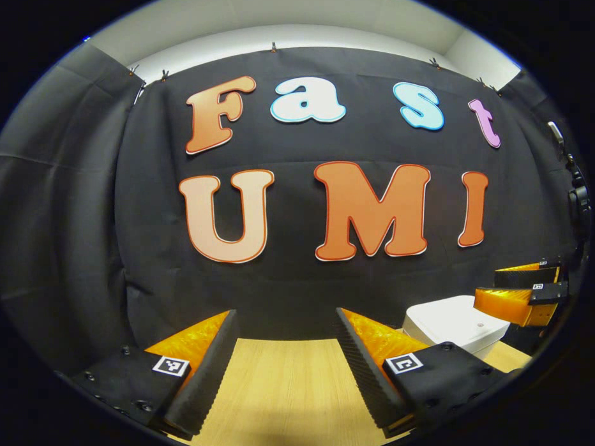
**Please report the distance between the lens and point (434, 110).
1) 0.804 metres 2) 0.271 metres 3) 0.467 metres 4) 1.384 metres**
3)

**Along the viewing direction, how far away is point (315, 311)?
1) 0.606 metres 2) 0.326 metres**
1)

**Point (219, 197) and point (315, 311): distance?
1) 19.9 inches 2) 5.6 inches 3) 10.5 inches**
1)

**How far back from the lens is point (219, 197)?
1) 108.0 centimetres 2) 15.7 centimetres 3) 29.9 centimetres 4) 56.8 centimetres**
4)

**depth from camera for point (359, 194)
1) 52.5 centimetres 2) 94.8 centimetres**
1)

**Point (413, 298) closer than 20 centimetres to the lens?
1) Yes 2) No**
2)

